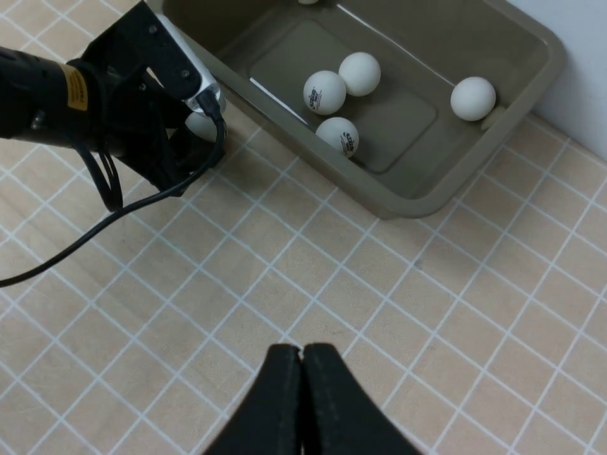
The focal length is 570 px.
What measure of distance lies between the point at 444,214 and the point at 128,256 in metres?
0.285

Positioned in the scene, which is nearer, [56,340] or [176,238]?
[56,340]

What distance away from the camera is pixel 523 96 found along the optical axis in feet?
1.555

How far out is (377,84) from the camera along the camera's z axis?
0.558m

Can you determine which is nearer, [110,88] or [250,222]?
[110,88]

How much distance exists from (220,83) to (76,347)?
0.244 meters

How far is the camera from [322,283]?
49.3cm

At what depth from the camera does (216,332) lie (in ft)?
1.539

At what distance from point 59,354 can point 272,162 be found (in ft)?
0.809

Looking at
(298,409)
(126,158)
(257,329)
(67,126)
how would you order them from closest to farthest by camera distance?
(298,409), (67,126), (126,158), (257,329)

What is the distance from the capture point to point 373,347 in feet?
1.555

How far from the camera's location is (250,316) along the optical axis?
1.564ft

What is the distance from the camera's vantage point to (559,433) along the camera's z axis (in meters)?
0.459

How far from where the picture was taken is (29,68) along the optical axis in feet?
1.123

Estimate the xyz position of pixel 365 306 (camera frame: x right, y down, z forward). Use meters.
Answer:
(0.052, 0.067, 0.488)

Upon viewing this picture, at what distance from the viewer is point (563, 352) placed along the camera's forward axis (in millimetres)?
485

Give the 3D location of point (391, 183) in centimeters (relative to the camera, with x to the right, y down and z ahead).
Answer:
(8.2, -4.1, 53.6)

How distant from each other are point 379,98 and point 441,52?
0.247 feet

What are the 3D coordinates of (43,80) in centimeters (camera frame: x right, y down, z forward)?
(-15.9, -9.0, 34.8)

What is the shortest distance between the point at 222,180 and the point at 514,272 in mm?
272

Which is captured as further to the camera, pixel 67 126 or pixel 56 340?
pixel 56 340

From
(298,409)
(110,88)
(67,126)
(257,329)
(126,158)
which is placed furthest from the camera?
(257,329)

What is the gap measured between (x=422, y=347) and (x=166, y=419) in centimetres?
21.4
